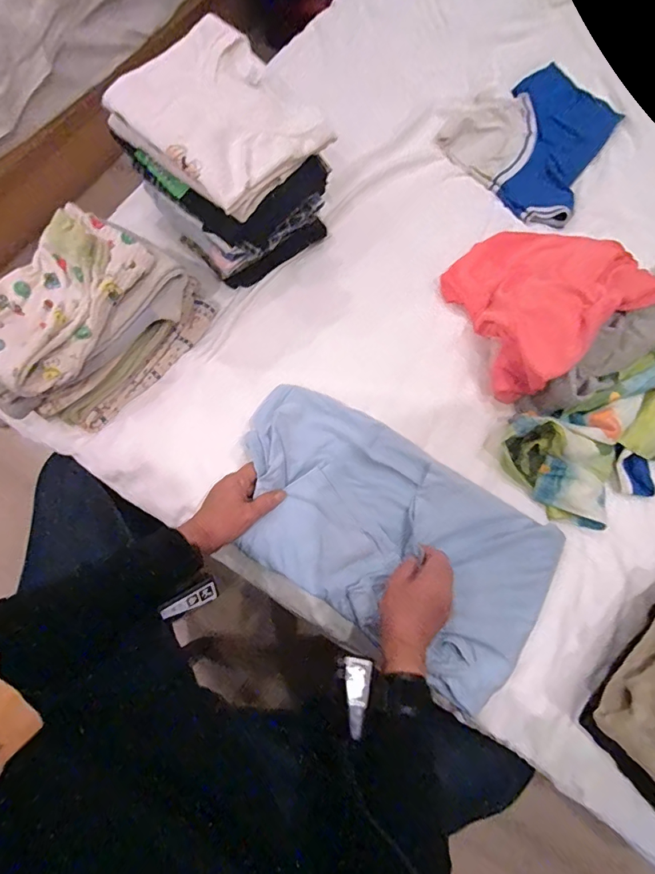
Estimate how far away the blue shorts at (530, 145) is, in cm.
82.3
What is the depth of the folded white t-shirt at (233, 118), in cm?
56.5
